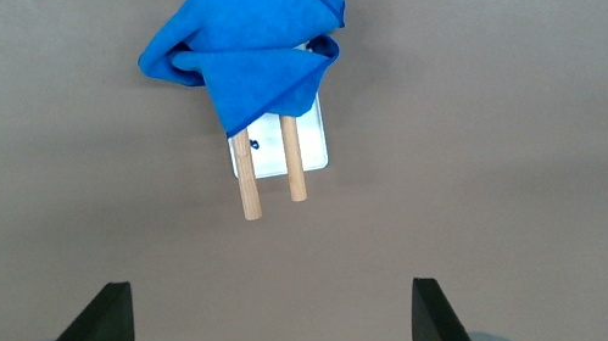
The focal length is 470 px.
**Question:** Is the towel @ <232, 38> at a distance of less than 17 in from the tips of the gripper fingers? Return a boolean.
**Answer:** True

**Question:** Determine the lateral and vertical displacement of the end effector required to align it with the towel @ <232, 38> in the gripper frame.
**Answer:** Left 1.9 in and up 3.9 in

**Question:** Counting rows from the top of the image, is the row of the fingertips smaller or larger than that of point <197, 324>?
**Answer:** Smaller

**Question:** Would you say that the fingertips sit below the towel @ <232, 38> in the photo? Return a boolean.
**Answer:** True

